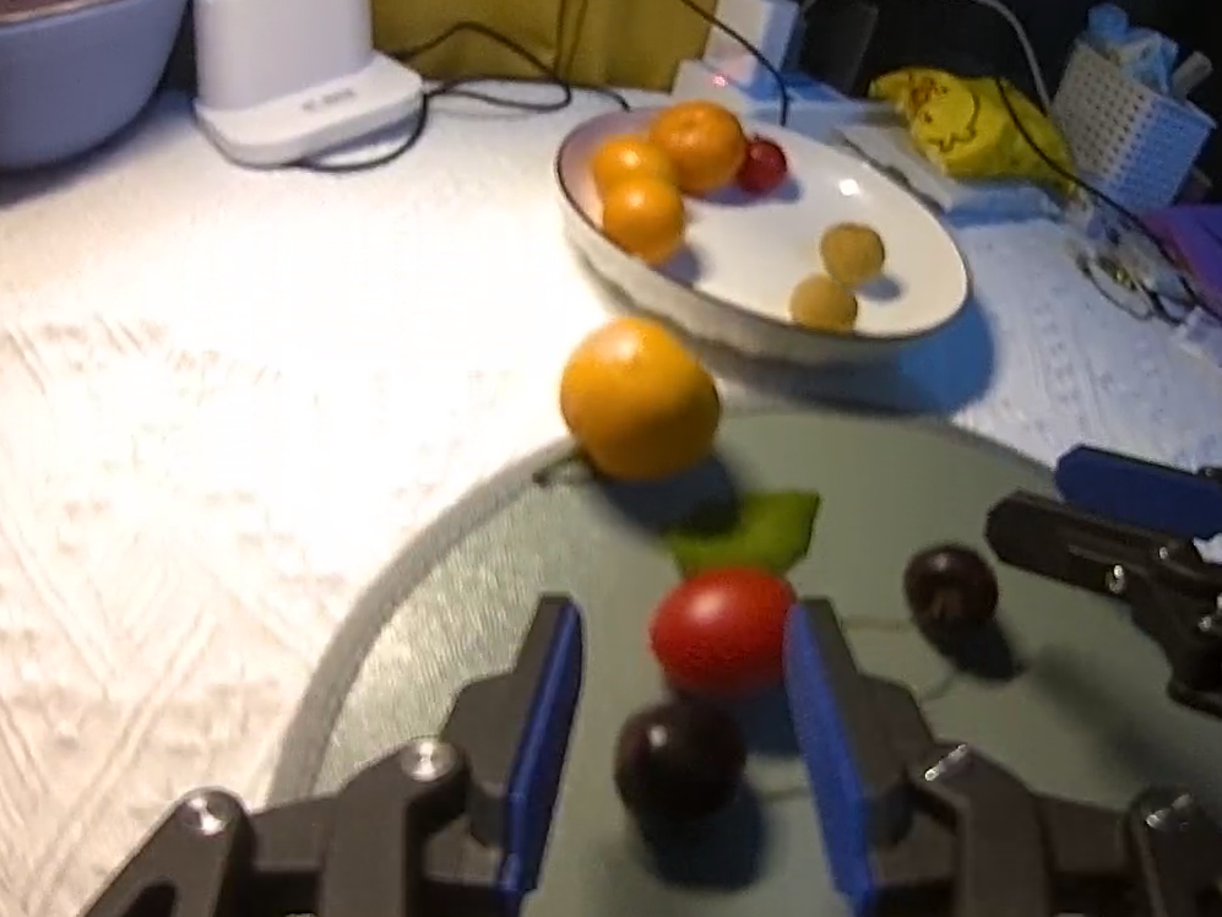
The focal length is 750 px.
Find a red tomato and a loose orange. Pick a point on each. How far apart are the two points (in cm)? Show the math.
Red tomato: pixel (722, 631), depth ~ 15.5 cm
Loose orange: pixel (639, 401), depth ~ 18.2 cm
Gap in the image plane ~ 5.3 cm
Depth gap = 18.2 - 15.5 = 2.7 cm
Distance = sqrt(gap in the image plane**2 + depth gap**2) = sqrt(5.3**2 + 2.7**2) = 5.9 cm
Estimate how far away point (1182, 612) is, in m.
0.12
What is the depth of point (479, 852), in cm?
6.9
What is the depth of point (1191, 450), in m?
0.31
